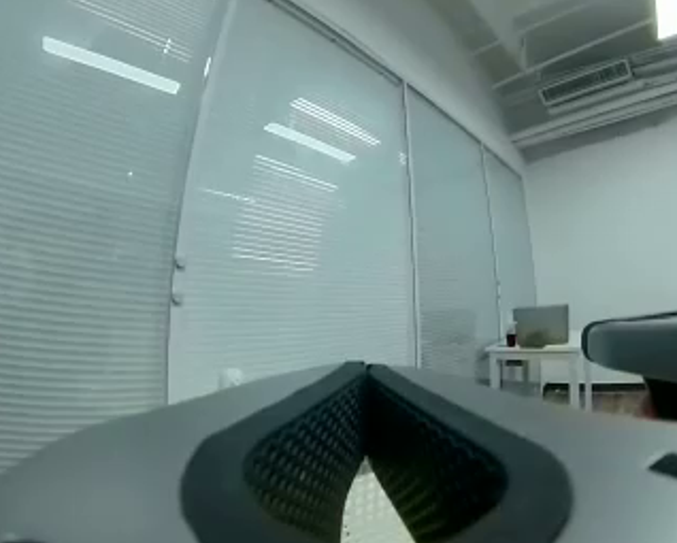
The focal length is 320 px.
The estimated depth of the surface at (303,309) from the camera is 1.14 meters.
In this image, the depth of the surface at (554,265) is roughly 3.02 meters.
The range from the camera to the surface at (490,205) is 2.38 meters.
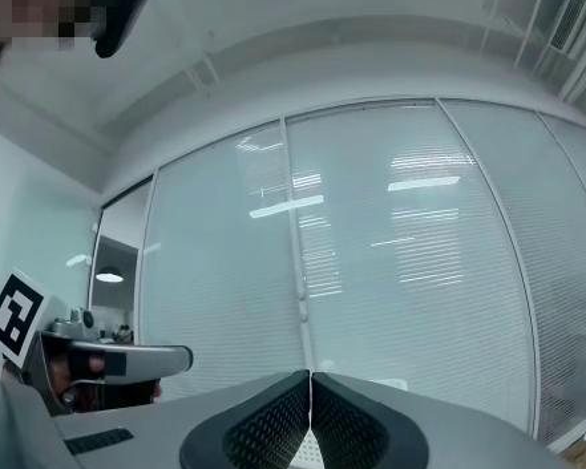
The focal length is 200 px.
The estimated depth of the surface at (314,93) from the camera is 1.36 meters.
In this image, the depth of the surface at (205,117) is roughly 1.57 meters.
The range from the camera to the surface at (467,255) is 0.72 meters.
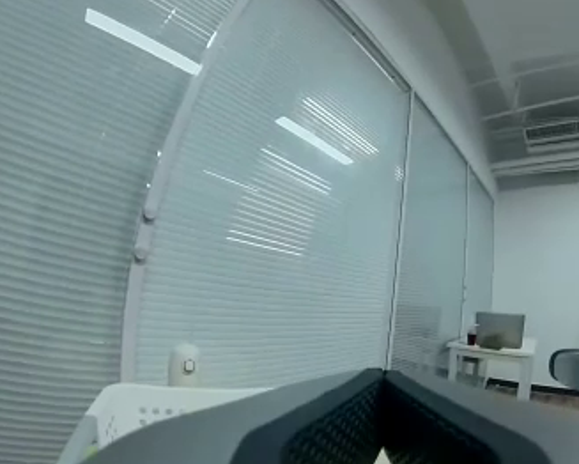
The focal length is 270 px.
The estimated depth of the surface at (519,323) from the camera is 1.31 meters.
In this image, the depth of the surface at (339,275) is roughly 1.05 meters.
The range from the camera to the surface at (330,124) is 1.05 meters.
